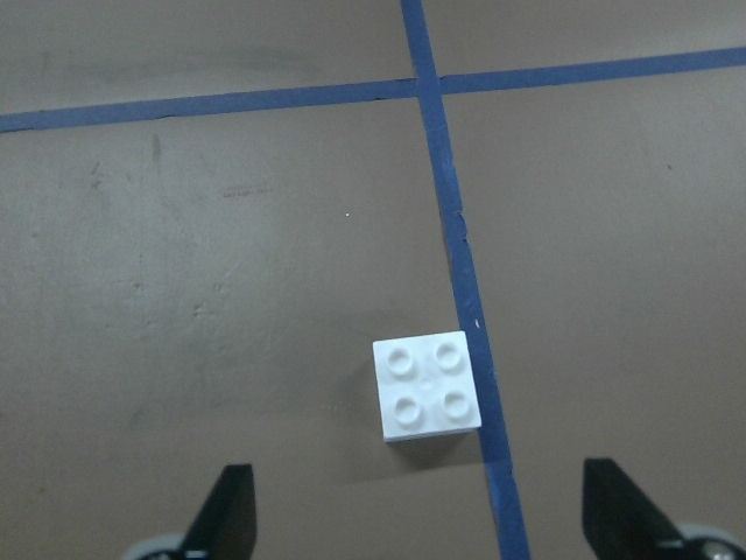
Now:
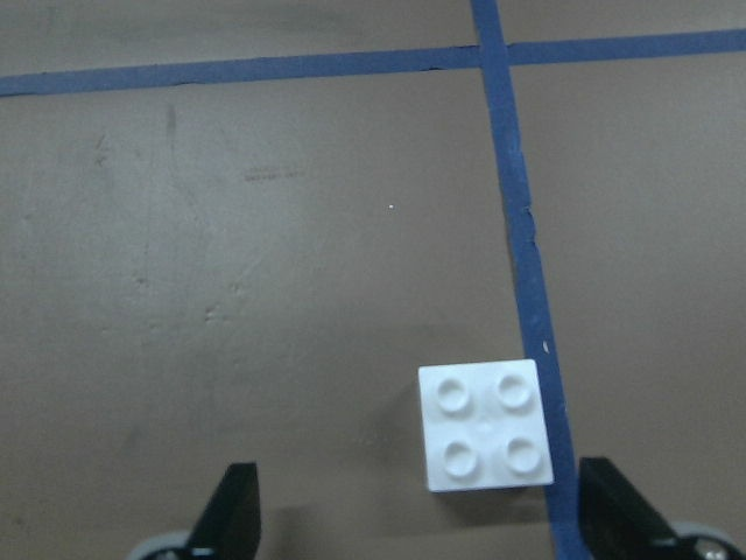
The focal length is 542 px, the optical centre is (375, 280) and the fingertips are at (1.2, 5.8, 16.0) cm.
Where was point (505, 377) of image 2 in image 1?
[441, 345]
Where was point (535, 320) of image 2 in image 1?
[468, 303]
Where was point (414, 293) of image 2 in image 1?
[368, 284]
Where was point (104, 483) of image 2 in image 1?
[113, 454]
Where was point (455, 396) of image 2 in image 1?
[402, 362]
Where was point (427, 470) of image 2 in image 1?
[382, 422]
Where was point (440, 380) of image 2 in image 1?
[390, 351]
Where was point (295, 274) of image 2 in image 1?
[269, 274]
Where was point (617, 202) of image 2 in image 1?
[532, 205]
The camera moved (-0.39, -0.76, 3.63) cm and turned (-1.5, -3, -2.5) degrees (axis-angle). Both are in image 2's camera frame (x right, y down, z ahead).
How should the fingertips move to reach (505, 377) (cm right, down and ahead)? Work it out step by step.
In image 1: (441, 345)
Lens distortion: small
Without the rotation = (441, 345) rotated by (1.5, 3, 2.5) degrees = (467, 335)
Disparity in y = 335 - 377 = -42 px
Pixels from centre = 335 - 280 = 55 px
Depth = (focal length * move down - pixels from centre * move ahead) / disparity = (542 * (-0.76) - 55 * 3.63) / (-42) = (-411.92 - 199.65) / (-42) = -611.57 / (-42) = 14.6 cm
Right of the camera = (x - centre x) * depth / focal length = (505 - 375) * 14.6 / 542 = 3.5 cm
Down from the camera = (y - centre y) * depth / focal length = (377 - 280) * 14.6 / 542 = 2.6 cm
Offset = (right, down, depth) - fingertips = (3.5, 2.6, 14.6) - (1.2, 5.8, 16.0) = (2.3, -3.2, -1.4) cm
Between the fingers? no
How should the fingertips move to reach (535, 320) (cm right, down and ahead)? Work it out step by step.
In image 1: (468, 303)
Lens distortion: small
Without the rotation = (468, 303) rotated by (1.5, 3, 2.5) degrees = (497, 294)
Disparity in x = 497 - 535 = -38 px
Pixels from centre = 497 - 375 = 122 px
Depth = (focal length * move right - pixels from centre * move ahead) / disparity = (542 * (-0.39) - 122 * 3.63) / (-38) = (-211.38 - 442.86) / (-38) = -654.24 / (-38) = 17.2 cm
Right of the camera = (x - centre x) * depth / focal length = (535 - 375) * 17.2 / 542 = 5.1 cm
Down from the camera = (y - centre y) * depth / focal length = (320 - 280) * 17.2 / 542 = 1.3 cm
Offset = (right, down, depth) - fingertips = (5.1, 1.3, 17.2) - (1.2, 5.8, 16.0) = (3.9, -4.5, 1.2) cm
Between the fingers? no
